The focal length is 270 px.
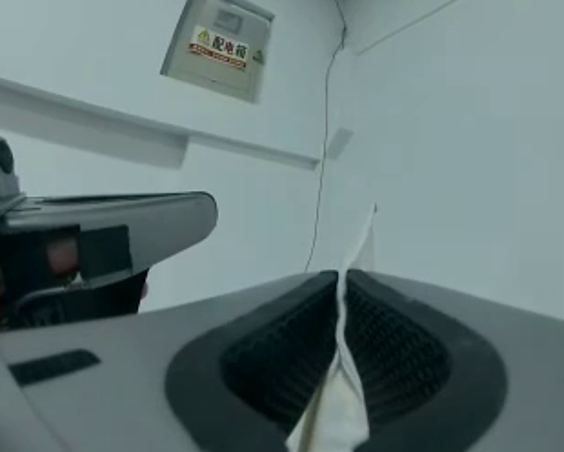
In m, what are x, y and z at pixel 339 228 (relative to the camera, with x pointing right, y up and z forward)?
(0.274, -0.019, 1.338)

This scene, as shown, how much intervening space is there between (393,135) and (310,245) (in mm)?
665

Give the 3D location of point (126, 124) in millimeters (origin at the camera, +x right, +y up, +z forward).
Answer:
(-655, 373, 1049)

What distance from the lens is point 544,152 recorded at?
0.54 m

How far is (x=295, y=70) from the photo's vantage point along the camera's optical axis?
121.8 cm

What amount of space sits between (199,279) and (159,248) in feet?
3.56

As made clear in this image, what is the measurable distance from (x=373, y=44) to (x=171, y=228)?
1.42 meters

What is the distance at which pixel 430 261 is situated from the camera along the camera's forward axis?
0.91 metres

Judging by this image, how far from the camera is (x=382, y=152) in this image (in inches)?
43.19

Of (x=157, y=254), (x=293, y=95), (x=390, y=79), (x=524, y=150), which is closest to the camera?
(x=157, y=254)

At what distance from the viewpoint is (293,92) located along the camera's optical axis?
122.5 centimetres

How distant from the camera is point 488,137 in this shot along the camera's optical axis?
68.8cm

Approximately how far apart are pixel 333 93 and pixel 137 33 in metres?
0.94

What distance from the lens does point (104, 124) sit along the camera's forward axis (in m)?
1.01

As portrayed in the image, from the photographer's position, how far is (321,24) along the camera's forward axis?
126.3 centimetres

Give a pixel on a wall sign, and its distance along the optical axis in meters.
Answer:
(221, 46), 1.079 meters

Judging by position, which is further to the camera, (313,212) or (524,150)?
(313,212)

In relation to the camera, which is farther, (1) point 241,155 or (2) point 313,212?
(2) point 313,212
